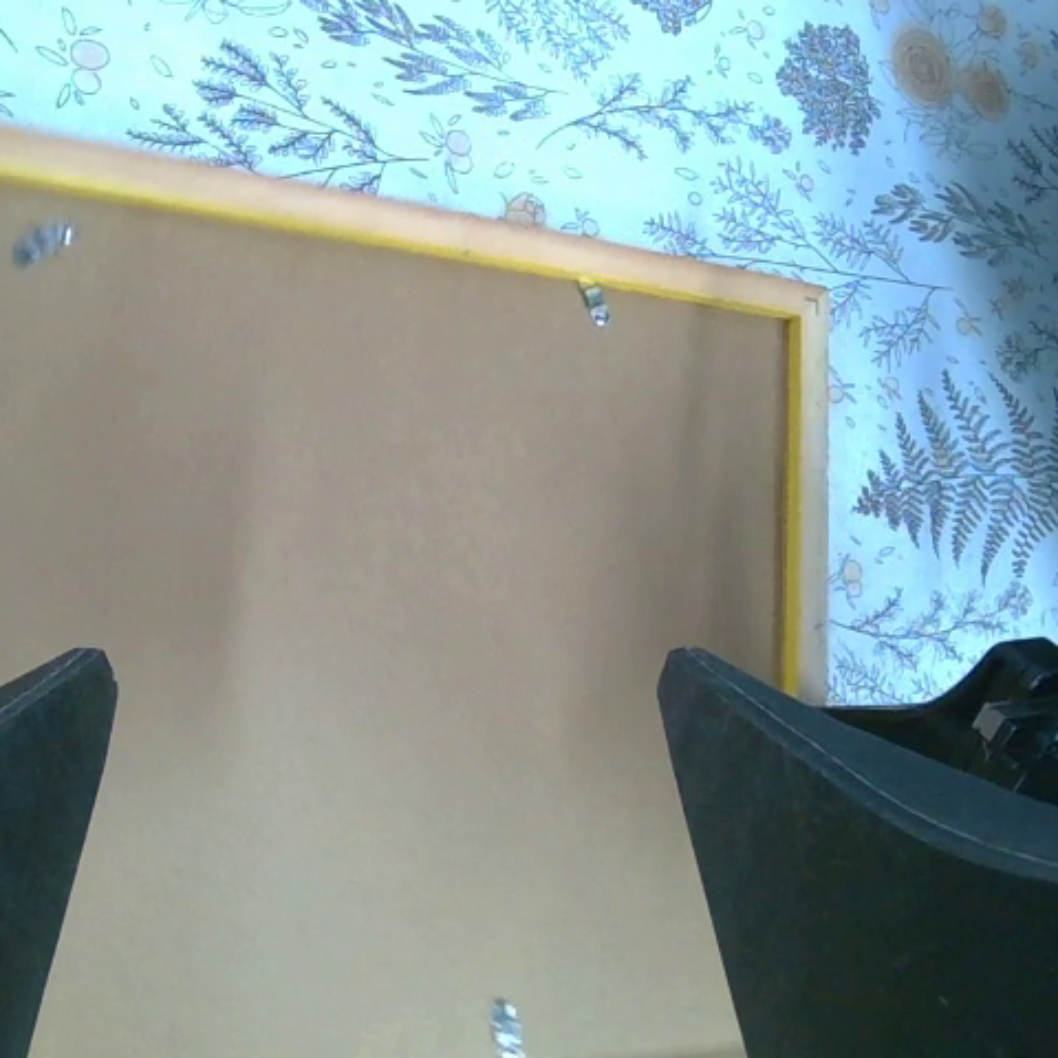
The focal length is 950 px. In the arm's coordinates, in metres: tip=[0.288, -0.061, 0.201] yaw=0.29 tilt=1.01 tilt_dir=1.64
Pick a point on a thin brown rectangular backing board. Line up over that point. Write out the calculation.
Thin brown rectangular backing board: at (274, 461)
Going straight down, the gripper lands at: (219, 646)
Gap right in the picture ≈ 0.018 m
Gap up in the picture ≈ 0.065 m
Picture right, in the arm's axes = (cos(yaw), sin(yaw)) = (cos(0.29), sin(0.29)) = (0.958, 0.286)
Picture up, in the arm's axes = (-sin(yaw), cos(yaw)) = (-0.286, 0.958)
Move = gap right * picture right + gap up * picture up = 0.018 * (0.958, 0.286) + 0.065 * (-0.286, 0.958) = (-0.001, 0.067) m
New position = tip + move = (0.288, -0.061) + (-0.001, 0.067) = (0.287, 0.006) m
Distance to move = sqrt((-0.001)^2 + 0.067^2) = 0.067 m
Lined up already (within 0.02 m)? 0.067 >= 0.02, so no
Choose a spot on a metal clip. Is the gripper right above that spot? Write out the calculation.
Metal clip: at (47, 236)
Going straight down, the gripper lands at: (219, 646)
Gap right in the picture ≈ -0.061 m
Gap up in the picture ≈ 0.137 m
Picture right, in the arm's axes = (cos(yaw), sin(yaw)) = (cos(0.29), sin(0.29)) = (0.958, 0.286)
Picture up, in the arm's axes = (-sin(yaw), cos(yaw)) = (-0.286, 0.958)
Move = gap right * picture right + gap up * picture up = -0.061 * (0.958, 0.286) + 0.137 * (-0.286, 0.958) = (-0.098, 0.114) m
New position = tip + move = (0.288, -0.061) + (-0.098, 0.114) = (0.190, 0.053) m
Distance to move = sqrt((-0.098)^2 + 0.114^2) = 0.150 m
Lined up (within 0.02 m)? 0.150 >= 0.02, so no
